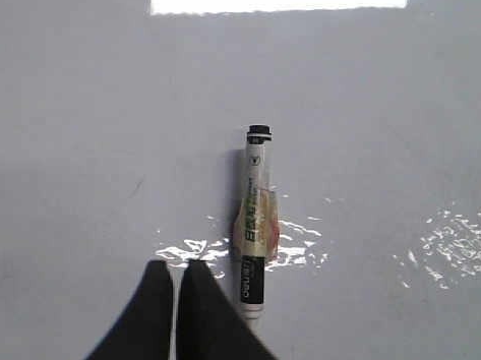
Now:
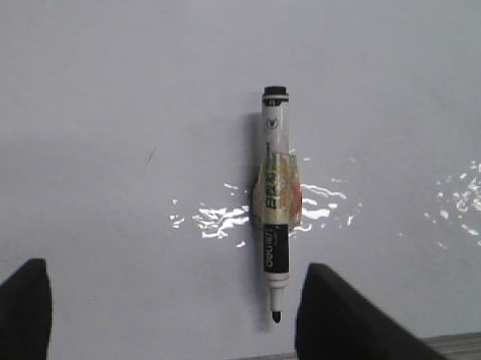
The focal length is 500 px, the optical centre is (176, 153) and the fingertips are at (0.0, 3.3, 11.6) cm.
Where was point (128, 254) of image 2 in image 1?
[112, 279]
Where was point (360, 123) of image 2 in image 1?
[336, 165]
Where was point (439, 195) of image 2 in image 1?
[407, 238]
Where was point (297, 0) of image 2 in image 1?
[284, 42]
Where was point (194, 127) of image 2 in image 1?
[181, 159]
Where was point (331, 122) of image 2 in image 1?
[309, 162]
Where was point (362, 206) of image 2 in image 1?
[335, 245]
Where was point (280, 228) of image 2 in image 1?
[258, 260]
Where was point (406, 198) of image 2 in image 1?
[376, 239]
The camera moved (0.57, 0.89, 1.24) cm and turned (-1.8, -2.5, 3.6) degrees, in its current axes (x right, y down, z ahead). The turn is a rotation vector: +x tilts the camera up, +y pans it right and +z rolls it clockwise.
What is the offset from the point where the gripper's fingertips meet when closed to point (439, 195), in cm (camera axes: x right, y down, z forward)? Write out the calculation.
Match in image 1: (407, 238)
Lens distortion: small, but the parallax is too slight for a reliable depth
Depth by eye ≈ 31.9 cm
Right of the camera ≈ 16.6 cm
Down from the camera ≈ 2.7 cm
From the fingertips = (right, down, depth) − fingertips = (16.6, 2.7, 31.9) − (0.0, 3.3, 11.6) = (16.6, -0.6, 20.3) cm
If I closed now, would that point be between the fingertips? no
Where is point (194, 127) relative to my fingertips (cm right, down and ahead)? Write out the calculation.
Match in image 1: (181, 159)
Lens distortion: small
With the camera's turn undone = (181, 159) rotated by (1.8, 2.5, -3.6) degrees = (203, 142)
Shift in y = 142 − 127 = 15 px
Pixels from centre = 142 − 153 = -11 px
Depth = (focal length × move down − pixels from centre × move ahead) ÷ shift = (500 × 0.89 − (-11) × 1.24) ÷ 15 = (445 − (-13.64)) ÷ 15 = 458.64 ÷ 15 = 30.6 cm
Right of the camera = (x − centre x) × depth ÷ focal length = (194 − 176) × 30.6 ÷ 500 = 1.1 cm
Down from the camera = (y − centre y) × depth ÷ focal length = (127 − 153) × 30.6 ÷ 500 = -1.6 cm
From the fingertips = (right, down, depth) − fingertips = (1.1, -1.6, 30.6) − (0.0, 3.3, 11.6) = (1.1, -4.9, 19.0) cm
If I closed now, would that point be between the fingertips? no
